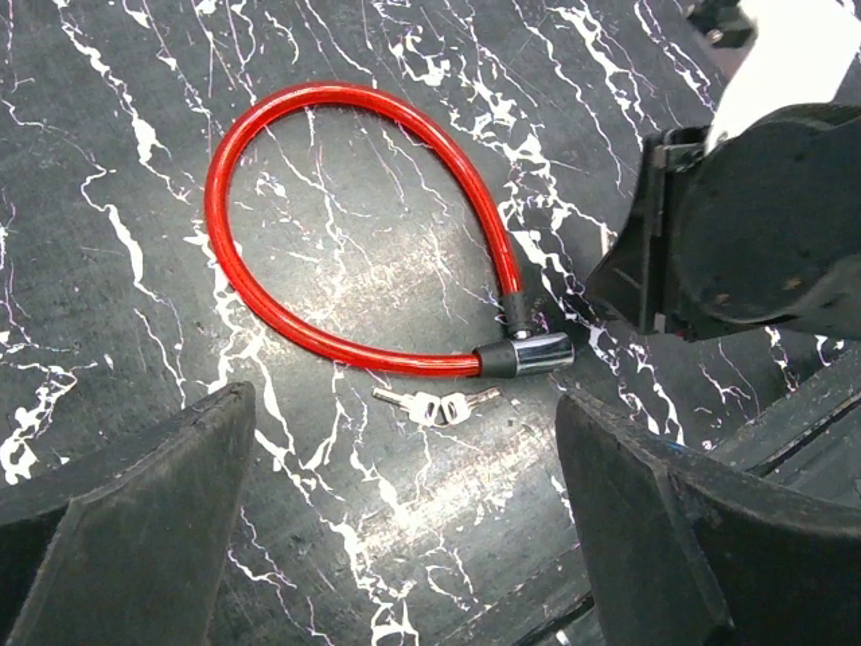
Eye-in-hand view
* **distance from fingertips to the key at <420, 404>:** 8 in.
